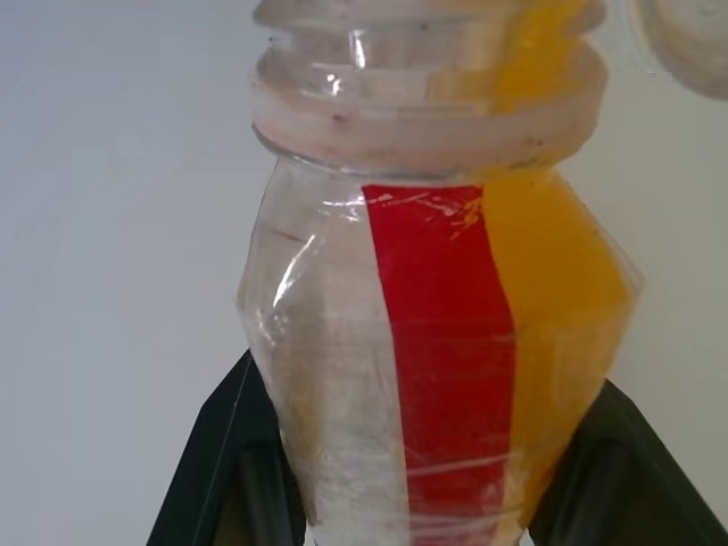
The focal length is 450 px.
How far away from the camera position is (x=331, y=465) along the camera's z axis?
0.212 ft

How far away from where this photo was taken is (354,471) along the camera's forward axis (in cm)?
6.4

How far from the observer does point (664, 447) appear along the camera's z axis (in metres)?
0.07

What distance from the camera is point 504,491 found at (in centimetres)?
6.4

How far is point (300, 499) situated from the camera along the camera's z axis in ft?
0.23

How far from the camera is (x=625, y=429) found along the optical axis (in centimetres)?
6.2

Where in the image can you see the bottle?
[444,375]

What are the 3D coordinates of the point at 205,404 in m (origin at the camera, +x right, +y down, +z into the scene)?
(-0.024, 0.019, 0.067)

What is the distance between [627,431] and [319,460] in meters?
0.04

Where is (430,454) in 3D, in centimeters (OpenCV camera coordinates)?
(0.9, 2.3, 5.9)

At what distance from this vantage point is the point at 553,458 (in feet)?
0.21

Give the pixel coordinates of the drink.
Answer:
(557, 307)

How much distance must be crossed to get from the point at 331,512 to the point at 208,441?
0.02 metres

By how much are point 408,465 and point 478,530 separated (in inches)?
0.64

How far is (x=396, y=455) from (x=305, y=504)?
1.9 cm

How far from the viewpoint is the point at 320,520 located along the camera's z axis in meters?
0.07
